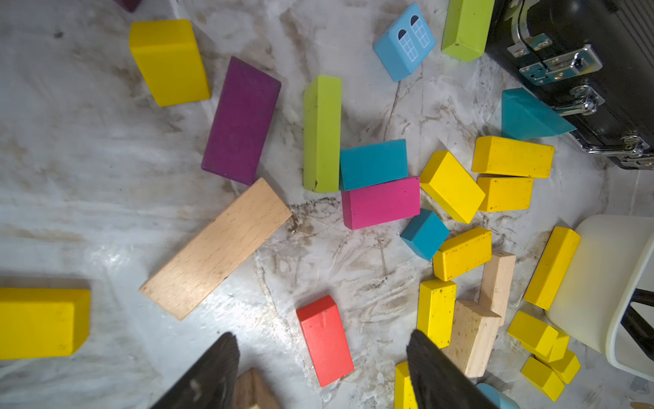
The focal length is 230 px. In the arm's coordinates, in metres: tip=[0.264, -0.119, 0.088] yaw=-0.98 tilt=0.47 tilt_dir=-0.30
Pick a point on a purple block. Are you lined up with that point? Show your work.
Purple block: pixel (242, 120)
Going straight down, the gripper lands at: (283, 268)
Offset right in the image: about -0.023 m
Offset up in the image: about 0.091 m
Image right, in the arm's axes = (cos(yaw), sin(yaw)) = (cos(-0.98), sin(-0.98)) = (0.557, -0.830)
Image up, in the arm's axes = (-sin(yaw), cos(yaw)) = (0.830, 0.557)
Move = offset right * image right + offset up * image up = -0.023 * (0.557, -0.830) + 0.091 * (0.830, 0.557) = (0.063, 0.070) m
Target = tip + move = (0.264, -0.119) + (0.063, 0.070) = (0.327, -0.049) m
Length of the move = sqrt(0.063^2 + 0.070^2) = 0.094 m
Lined up (within 0.02 m)? 0.094 >= 0.02, so no
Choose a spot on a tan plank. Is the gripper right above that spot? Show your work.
Tan plank: pixel (216, 250)
Going straight down, the gripper lands at: (283, 268)
Offset right in the image: about -0.042 m
Offset up in the image: about 0.022 m
Image right, in the arm's axes = (cos(yaw), sin(yaw)) = (cos(-0.98), sin(-0.98)) = (0.557, -0.830)
Image up, in the arm's axes = (-sin(yaw), cos(yaw)) = (0.830, 0.557)
Move = offset right * image right + offset up * image up = -0.042 * (0.557, -0.830) + 0.022 * (0.830, 0.557) = (-0.005, 0.047) m
Target = tip + move = (0.264, -0.119) + (-0.005, 0.047) = (0.259, -0.072) m
Length of the move = sqrt((-0.005)^2 + 0.047^2) = 0.047 m
Lined up (within 0.02 m)? 0.047 >= 0.02, so no
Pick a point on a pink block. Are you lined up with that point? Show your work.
Pink block: pixel (380, 203)
Going straight down, the gripper lands at: (283, 268)
Offset right in the image: about 0.069 m
Offset up in the image: about 0.043 m
Image right, in the arm's axes = (cos(yaw), sin(yaw)) = (cos(-0.98), sin(-0.98)) = (0.557, -0.830)
Image up, in the arm's axes = (-sin(yaw), cos(yaw)) = (0.830, 0.557)
Move = offset right * image right + offset up * image up = 0.069 * (0.557, -0.830) + 0.043 * (0.830, 0.557) = (0.074, -0.033) m
Target = tip + move = (0.264, -0.119) + (0.074, -0.033) = (0.338, -0.152) m
Length of the move = sqrt(0.074^2 + (-0.033)^2) = 0.081 m
Lined up (within 0.02 m)? 0.081 >= 0.02, so no
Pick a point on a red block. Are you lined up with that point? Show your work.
Red block: pixel (325, 339)
Going straight down, the gripper lands at: (283, 268)
Offset right in the image: about 0.026 m
Offset up in the image: about -0.050 m
Image right, in the arm's axes = (cos(yaw), sin(yaw)) = (cos(-0.98), sin(-0.98)) = (0.557, -0.830)
Image up, in the arm's axes = (-sin(yaw), cos(yaw)) = (0.830, 0.557)
Move = offset right * image right + offset up * image up = 0.026 * (0.557, -0.830) + (-0.050) * (0.830, 0.557) = (-0.027, -0.049) m
Target = tip + move = (0.264, -0.119) + (-0.027, -0.049) = (0.237, -0.168) m
Length of the move = sqrt((-0.027)^2 + (-0.049)^2) = 0.056 m
Lined up (within 0.02 m)? 0.056 >= 0.02, so no
